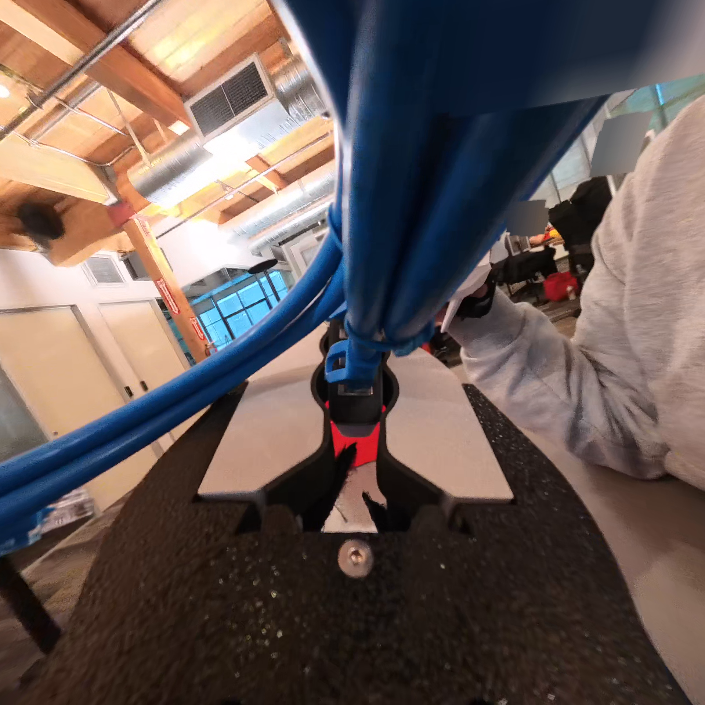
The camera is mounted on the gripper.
* **estimated depth of point (x=265, y=500) (cm):** 6.3
* **direct distance point (x=603, y=479)–point (x=265, y=500) (cm):** 39.3
* **farther target (point (x=700, y=123), point (x=268, y=90)):** point (x=268, y=90)
* **camera-to-point (x=603, y=479) distance (cm):** 31.3
* **point (x=98, y=369) depth from viewpoint (cm):** 379.4
* **measured distance point (x=98, y=369) to point (x=494, y=367) (cm):** 487.7
* **less depth (point (x=494, y=367) vs point (x=258, y=358)):** point (x=258, y=358)
